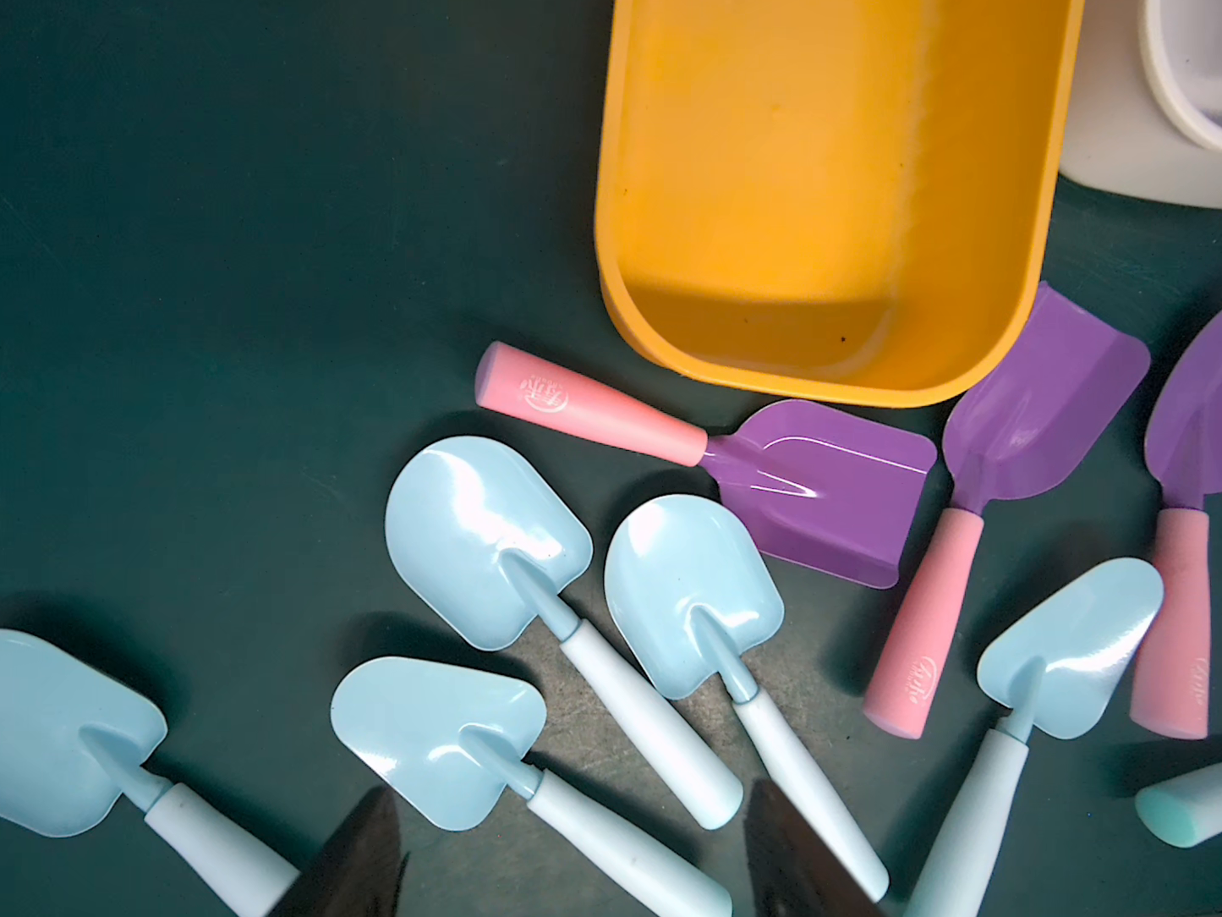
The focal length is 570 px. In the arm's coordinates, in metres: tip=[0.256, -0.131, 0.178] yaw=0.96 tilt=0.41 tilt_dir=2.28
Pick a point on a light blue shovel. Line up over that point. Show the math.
Light blue shovel: at (38, 738)
Spot straight below the gripper: (536, 548)
Offset right in the image ≈ -0.205 m
Offset up in the image ≈ -0.065 m
Image right, in the arm's axes = (cos(yaw), sin(yaw)) = (cos(0.96), sin(0.96)) = (0.574, 0.819)
Image up, in the arm's axes = (-sin(yaw), cos(yaw)) = (-0.819, 0.574)
Move = offset right × image right + offset up × image up = -0.205 × (0.574, 0.819) + (-0.065) × (-0.819, 0.574) = (-0.064, -0.205) m
New position = tip + move = (0.256, -0.131) + (-0.064, -0.205) = (0.192, -0.336) m
Length of the move = √((-0.064)² + (-0.205)²) = 0.215 m
Lined up to begin with (within 0.02 m)? 0.215 ≥ 0.02, so no
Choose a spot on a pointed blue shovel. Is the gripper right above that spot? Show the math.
Pointed blue shovel: at (444, 727)
Spot straight below the gripper: (536, 548)
Offset right in the image ≈ -0.042 m
Offset up in the image ≈ -0.073 m
Image right, in the arm's axes = (cos(yaw), sin(yaw)) = (cos(0.96), sin(0.96)) = (0.574, 0.819)
Image up, in the arm's axes = (-sin(yaw), cos(yaw)) = (-0.819, 0.574)
Move = offset right × image right + offset up × image up = -0.042 × (0.574, 0.819) + (-0.073) × (-0.819, 0.574) = (0.036, -0.076) m
New position = tip + move = (0.256, -0.131) + (0.036, -0.076) = (0.292, -0.207) m
Length of the move = √(0.036² + (-0.076)²) = 0.084 m
Lined up (within 0.02 m)? 0.084 ≥ 0.02, so no
